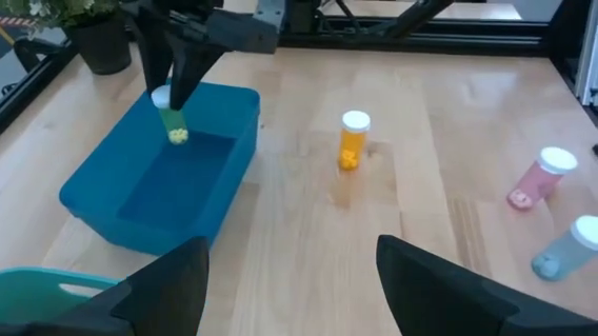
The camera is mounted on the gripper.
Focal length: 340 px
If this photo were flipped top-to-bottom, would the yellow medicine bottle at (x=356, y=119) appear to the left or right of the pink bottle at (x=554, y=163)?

left

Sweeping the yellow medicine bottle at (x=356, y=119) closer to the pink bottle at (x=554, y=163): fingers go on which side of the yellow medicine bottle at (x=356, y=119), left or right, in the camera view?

left

